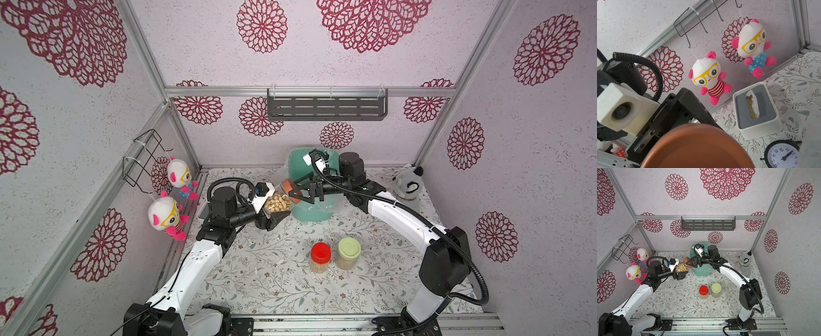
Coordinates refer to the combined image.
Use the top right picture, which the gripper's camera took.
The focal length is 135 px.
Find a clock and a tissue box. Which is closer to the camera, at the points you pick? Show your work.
Clock: pixel (782, 157), depth: about 33.5 cm
Tissue box: pixel (756, 109), depth: about 44.6 cm
Depths: 33.5 < 44.6
Closer: clock
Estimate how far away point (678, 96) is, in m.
0.18
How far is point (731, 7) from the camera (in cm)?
50.8
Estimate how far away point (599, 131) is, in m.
0.25
